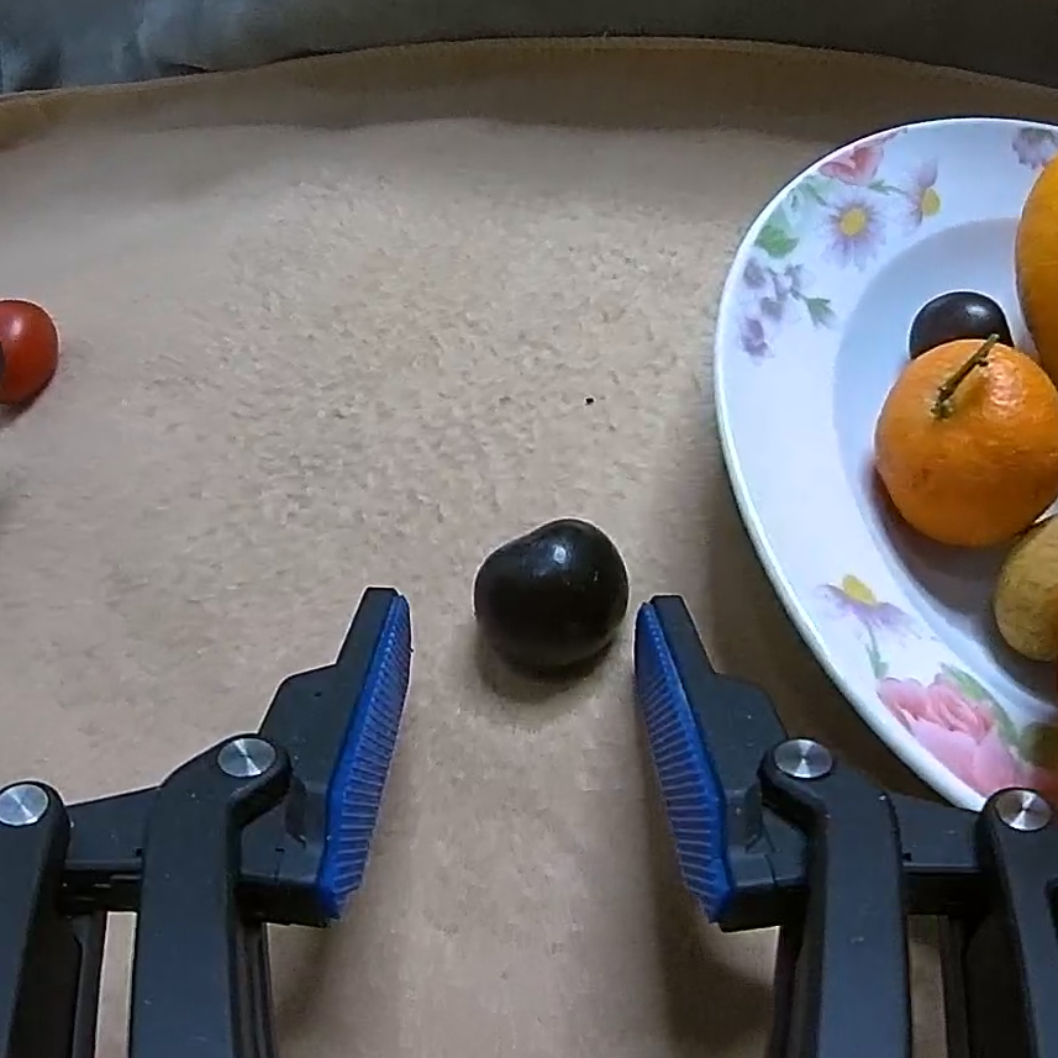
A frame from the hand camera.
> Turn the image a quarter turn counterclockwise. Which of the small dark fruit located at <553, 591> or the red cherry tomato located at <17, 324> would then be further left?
The red cherry tomato.
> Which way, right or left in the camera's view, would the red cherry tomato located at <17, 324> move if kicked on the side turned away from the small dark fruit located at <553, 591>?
Right.
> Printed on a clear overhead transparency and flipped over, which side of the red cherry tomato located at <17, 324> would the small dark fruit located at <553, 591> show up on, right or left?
Left.
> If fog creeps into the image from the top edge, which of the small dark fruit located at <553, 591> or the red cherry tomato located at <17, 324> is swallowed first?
The red cherry tomato.
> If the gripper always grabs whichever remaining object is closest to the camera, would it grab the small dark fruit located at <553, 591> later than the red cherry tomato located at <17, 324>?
No.
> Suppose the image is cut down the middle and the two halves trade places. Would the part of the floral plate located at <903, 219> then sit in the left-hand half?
Yes.
